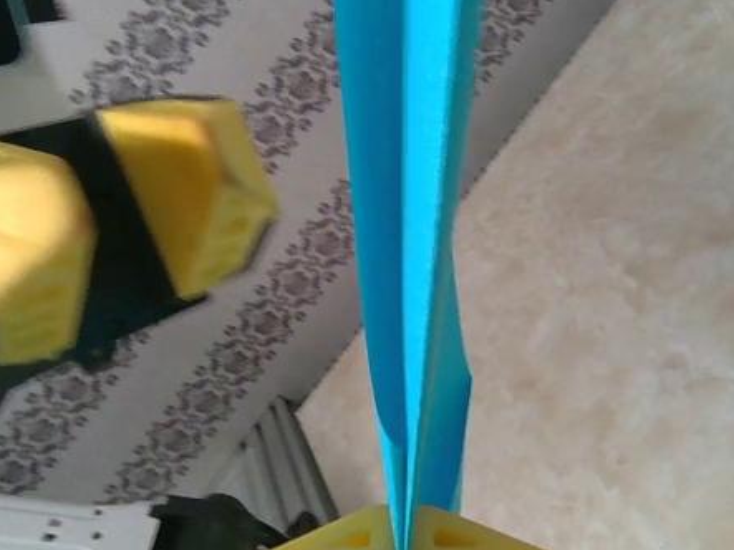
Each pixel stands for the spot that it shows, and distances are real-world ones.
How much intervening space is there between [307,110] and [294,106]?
1.5 centimetres

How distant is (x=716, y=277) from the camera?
15.78 inches

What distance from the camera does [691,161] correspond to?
47.7 centimetres

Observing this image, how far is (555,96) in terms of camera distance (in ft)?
2.271

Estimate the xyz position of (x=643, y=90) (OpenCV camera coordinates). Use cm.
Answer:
(24.8, -16.5, 57.5)

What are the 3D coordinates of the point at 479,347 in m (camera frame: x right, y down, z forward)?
(0.096, 0.061, 0.549)

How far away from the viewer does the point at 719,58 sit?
51.8 centimetres

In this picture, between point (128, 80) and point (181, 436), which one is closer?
point (128, 80)

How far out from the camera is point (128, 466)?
767 mm

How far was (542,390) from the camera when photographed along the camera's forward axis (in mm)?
463

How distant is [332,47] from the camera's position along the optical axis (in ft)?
2.303

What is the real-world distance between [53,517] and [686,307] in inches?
17.25

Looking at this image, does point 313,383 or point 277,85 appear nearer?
point 277,85

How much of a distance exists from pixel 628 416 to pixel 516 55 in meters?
0.507

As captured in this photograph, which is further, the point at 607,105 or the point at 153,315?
the point at 607,105

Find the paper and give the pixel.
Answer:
(405, 138)

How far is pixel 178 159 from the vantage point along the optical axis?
0.162 meters

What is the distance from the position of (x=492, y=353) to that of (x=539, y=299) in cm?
5.8
